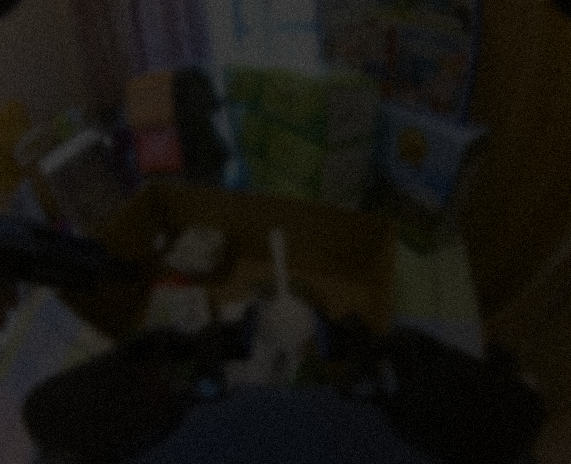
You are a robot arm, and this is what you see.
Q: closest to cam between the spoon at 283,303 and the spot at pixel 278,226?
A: the spoon at 283,303
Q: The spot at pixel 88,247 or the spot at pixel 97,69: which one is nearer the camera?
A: the spot at pixel 88,247
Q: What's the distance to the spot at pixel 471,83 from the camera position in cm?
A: ~22.5 cm
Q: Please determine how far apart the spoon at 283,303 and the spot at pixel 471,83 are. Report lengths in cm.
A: ~34.2 cm
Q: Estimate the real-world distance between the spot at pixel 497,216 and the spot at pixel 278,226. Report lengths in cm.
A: ~52.3 cm
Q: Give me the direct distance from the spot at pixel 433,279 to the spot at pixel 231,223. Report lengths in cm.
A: ~30.4 cm
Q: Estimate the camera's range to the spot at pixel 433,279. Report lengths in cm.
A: ~35.8 cm
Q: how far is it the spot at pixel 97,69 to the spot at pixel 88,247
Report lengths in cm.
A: ~180.5 cm
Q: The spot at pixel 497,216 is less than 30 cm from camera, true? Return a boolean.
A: false
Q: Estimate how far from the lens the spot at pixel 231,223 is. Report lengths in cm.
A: ~35.0 cm
